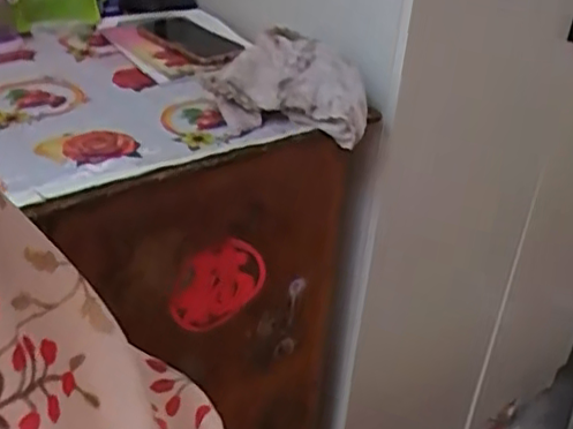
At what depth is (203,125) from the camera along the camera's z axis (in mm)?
792

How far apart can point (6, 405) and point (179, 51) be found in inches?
29.51

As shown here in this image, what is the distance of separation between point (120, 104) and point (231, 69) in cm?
13.5

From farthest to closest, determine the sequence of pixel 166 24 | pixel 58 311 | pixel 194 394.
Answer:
pixel 166 24 > pixel 194 394 > pixel 58 311

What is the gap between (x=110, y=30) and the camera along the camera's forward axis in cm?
102.4

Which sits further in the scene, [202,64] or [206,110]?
[202,64]

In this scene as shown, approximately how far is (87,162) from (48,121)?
4.13 inches

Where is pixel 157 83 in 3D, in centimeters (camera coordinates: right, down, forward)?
(-15.7, -15.9, 86.4)

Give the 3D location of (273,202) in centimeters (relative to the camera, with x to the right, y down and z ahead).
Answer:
(-1.4, -1.4, 81.5)

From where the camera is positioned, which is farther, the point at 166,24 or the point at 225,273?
the point at 166,24

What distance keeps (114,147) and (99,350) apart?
47.8 cm

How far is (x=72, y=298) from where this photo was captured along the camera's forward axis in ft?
0.92

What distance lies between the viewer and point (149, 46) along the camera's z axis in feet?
3.15

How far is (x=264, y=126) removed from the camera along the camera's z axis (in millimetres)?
803

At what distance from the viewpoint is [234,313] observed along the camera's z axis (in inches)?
35.57

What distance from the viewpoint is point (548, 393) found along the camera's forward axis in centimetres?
175.9

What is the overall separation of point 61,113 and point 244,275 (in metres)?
0.28

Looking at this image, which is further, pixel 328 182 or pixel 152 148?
pixel 328 182

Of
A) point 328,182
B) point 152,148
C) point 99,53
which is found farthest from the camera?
point 99,53

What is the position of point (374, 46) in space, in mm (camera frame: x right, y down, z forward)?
(115, -220, 933)

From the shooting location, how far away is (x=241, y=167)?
73.7 cm

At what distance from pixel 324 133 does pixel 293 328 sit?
311 millimetres

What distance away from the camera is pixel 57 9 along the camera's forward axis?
1004 mm
